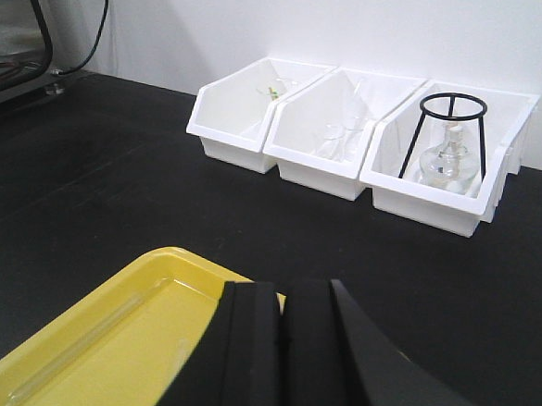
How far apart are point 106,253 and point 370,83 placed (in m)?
0.494

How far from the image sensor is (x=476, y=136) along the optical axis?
0.582 metres

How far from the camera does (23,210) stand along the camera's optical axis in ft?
2.308

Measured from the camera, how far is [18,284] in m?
0.567

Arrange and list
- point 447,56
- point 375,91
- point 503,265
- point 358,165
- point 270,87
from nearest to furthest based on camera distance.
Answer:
point 503,265 < point 358,165 < point 447,56 < point 375,91 < point 270,87

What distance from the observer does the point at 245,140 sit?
0.694 metres

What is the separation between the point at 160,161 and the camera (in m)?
0.800

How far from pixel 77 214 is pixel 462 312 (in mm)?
536

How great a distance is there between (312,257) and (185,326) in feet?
0.559

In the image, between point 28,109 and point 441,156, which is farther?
point 28,109

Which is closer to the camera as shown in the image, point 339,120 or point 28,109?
point 339,120

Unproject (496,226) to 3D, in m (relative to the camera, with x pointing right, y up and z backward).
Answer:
(0.285, -0.029, -0.579)

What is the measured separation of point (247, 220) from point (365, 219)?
160 millimetres

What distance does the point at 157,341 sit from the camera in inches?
18.62

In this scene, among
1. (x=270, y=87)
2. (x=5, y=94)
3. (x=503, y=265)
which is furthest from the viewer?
(x=5, y=94)

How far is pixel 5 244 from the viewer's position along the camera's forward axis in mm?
637

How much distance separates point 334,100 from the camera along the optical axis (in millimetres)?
775

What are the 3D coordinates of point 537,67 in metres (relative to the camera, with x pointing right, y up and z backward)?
(0.361, 0.185, -0.615)

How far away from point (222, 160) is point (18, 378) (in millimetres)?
442

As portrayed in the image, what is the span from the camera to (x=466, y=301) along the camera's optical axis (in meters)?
0.484

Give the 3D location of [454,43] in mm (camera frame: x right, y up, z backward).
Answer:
(268, 233, -663)

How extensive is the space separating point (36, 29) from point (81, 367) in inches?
34.36

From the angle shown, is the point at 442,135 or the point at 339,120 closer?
the point at 442,135
